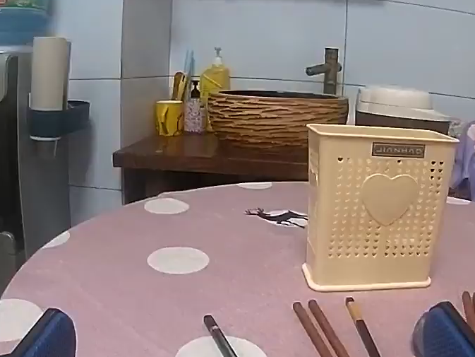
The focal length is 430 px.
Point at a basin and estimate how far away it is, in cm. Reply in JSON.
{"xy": [245, 117], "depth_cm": 104.2}
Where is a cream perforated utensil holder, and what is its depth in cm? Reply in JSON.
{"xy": [379, 184], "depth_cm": 38.6}
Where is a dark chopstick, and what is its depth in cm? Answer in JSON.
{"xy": [351, 305], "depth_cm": 37.5}
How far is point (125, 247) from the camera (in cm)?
50.1
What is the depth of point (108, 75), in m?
1.072
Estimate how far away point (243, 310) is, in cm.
37.7
